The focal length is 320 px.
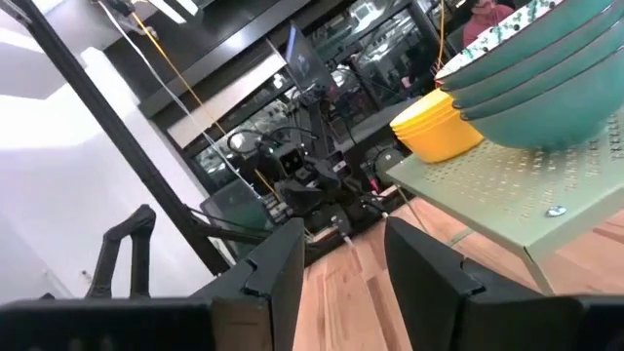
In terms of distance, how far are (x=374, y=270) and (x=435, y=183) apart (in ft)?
0.942

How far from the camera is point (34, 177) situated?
8.861 feet

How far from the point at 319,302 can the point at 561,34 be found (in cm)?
53.2

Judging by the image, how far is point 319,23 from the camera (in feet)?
11.368

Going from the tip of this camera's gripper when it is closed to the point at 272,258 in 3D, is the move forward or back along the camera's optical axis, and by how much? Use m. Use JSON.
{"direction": "back", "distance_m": 0.036}

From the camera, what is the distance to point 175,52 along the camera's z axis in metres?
3.276

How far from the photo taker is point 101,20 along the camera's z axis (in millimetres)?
2936

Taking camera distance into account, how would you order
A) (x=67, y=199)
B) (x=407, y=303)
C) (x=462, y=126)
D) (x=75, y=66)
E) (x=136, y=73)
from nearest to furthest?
(x=407, y=303), (x=462, y=126), (x=75, y=66), (x=67, y=199), (x=136, y=73)

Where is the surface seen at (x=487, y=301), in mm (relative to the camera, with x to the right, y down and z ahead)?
(29, 22, 54)

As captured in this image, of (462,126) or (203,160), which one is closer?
(462,126)

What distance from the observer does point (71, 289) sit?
261.4 cm

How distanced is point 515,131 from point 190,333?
247 millimetres

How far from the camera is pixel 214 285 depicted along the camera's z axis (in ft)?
0.203

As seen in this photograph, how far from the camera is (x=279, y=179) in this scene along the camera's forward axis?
586mm

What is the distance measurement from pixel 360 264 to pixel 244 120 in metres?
3.196

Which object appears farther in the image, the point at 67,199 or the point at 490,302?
the point at 67,199

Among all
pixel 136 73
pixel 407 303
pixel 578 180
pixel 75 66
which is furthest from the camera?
pixel 136 73

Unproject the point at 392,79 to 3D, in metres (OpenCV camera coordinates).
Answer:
(0.834, -1.074, 3.504)

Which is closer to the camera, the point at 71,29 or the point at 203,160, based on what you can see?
the point at 71,29

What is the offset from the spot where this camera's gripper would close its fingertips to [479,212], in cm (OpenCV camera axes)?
(10.7, 0.8, 12.0)

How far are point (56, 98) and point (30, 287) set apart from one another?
1709 mm

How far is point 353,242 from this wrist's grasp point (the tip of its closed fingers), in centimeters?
64.9

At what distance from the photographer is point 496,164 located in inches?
11.06

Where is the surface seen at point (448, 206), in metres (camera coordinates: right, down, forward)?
(0.111, 0.025, 0.266)

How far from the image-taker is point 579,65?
0.186m

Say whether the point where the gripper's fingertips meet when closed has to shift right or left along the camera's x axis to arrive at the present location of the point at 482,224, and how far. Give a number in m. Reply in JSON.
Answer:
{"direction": "right", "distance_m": 0.101}

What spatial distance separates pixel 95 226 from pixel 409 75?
3.496 m
